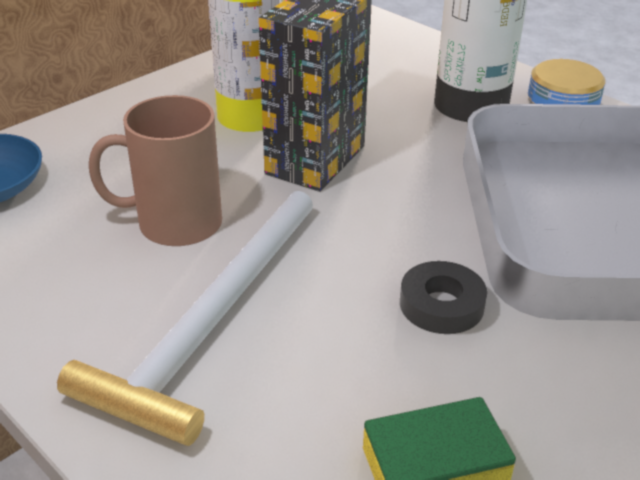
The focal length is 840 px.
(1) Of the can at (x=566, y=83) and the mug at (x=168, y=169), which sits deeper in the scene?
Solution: the can
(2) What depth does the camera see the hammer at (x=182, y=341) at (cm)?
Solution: ~64.3 cm
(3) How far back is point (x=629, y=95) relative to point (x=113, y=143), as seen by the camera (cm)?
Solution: ~163.2 cm
